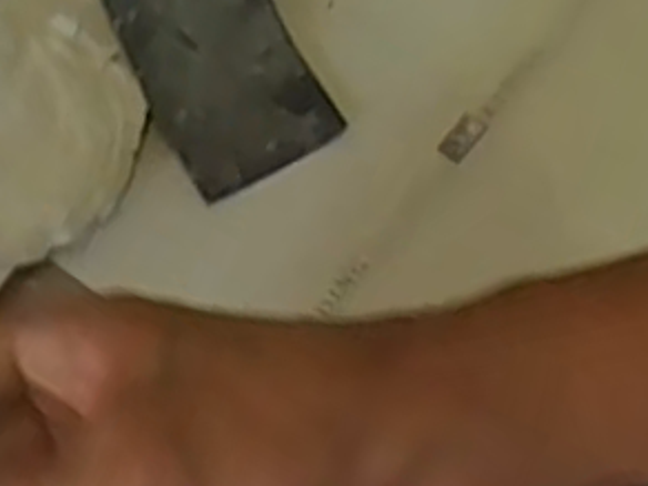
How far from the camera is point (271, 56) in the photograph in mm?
877

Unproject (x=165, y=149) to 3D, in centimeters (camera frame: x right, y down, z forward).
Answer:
(-10.7, -6.3, 84.2)

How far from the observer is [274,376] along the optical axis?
0.965 feet

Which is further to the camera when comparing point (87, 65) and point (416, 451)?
point (87, 65)

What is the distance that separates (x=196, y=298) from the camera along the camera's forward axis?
2.678ft

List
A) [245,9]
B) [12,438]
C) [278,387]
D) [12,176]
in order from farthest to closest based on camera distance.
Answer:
[245,9] > [12,176] > [12,438] > [278,387]

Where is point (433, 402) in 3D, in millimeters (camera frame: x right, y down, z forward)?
(26, 38, 301)

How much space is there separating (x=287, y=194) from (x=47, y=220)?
0.164 m

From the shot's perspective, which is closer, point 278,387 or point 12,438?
point 278,387

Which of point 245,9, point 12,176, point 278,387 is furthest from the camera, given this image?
point 245,9

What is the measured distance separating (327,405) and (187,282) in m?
0.531

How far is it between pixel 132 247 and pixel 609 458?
0.528 m

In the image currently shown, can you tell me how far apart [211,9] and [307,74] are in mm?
81

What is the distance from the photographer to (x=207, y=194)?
0.843 metres

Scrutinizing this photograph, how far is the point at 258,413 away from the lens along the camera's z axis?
0.954ft

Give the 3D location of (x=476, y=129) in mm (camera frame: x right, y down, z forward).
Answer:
(107, -80, 895)

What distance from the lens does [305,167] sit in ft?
2.831

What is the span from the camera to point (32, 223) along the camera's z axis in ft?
2.590

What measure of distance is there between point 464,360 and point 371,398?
0.024 meters

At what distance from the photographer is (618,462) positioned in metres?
0.334

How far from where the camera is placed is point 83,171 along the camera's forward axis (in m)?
0.807

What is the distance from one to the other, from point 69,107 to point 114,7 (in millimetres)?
75

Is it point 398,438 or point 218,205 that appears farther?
point 218,205
